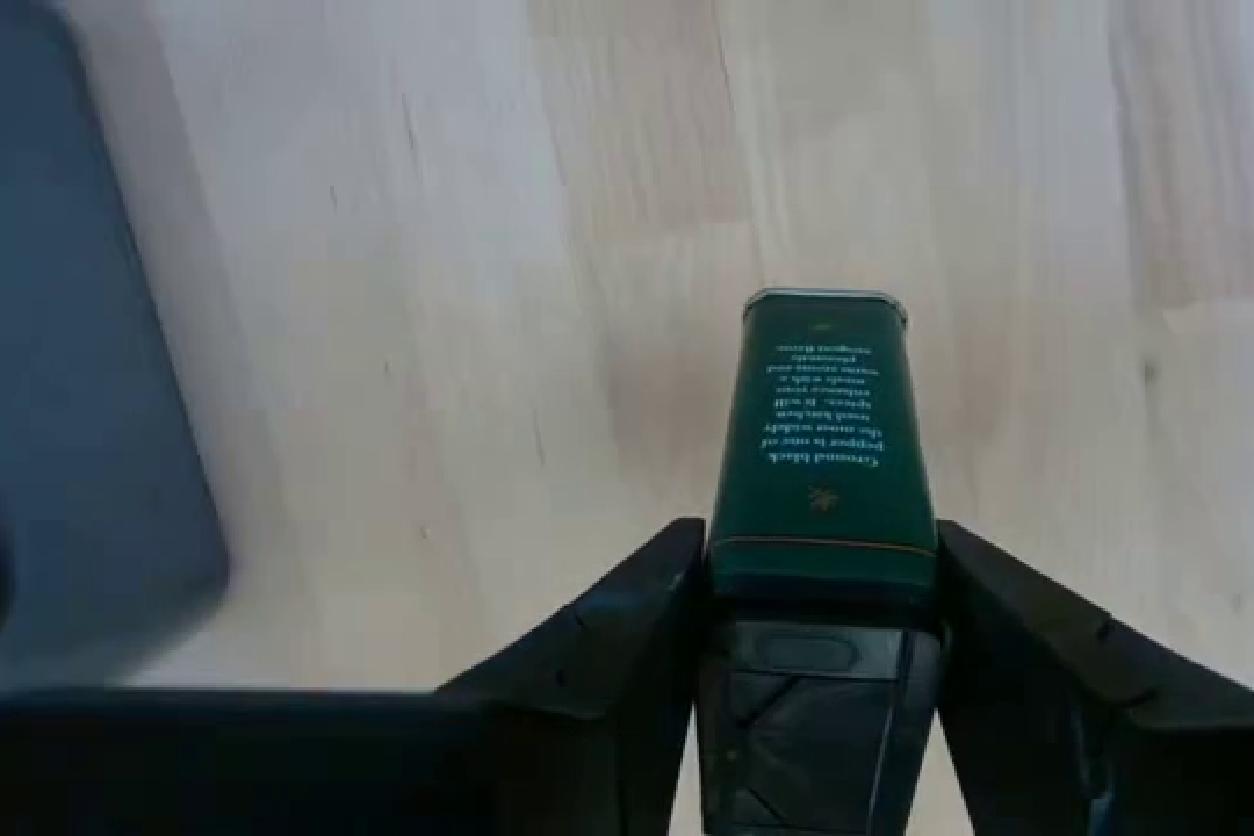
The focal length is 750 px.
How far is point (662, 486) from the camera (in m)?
0.21
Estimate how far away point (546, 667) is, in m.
0.07
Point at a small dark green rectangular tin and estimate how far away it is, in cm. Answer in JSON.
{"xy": [820, 525], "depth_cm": 8.7}
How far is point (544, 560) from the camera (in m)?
0.21
